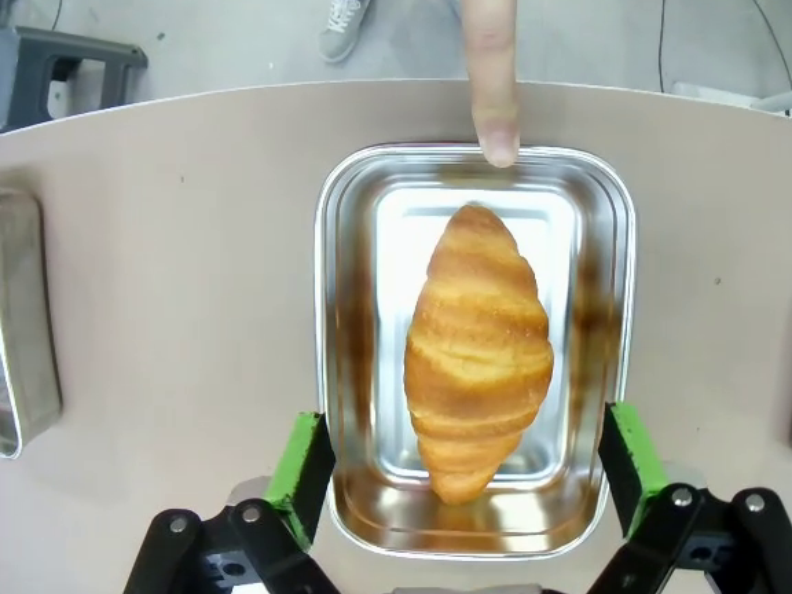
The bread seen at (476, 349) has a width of 0.065 m.
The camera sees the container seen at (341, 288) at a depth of 0.218 m.
